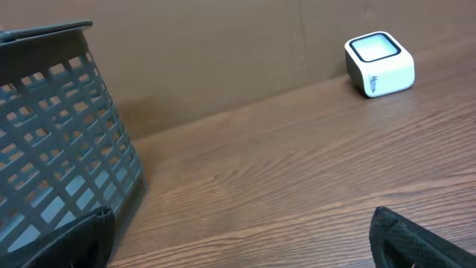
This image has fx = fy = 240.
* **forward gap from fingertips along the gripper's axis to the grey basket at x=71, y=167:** 158 millimetres
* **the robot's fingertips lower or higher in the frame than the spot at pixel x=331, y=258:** higher
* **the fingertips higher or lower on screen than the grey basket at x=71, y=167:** lower
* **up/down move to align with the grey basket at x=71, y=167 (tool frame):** 83 millimetres down
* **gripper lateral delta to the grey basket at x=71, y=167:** 192 millimetres left
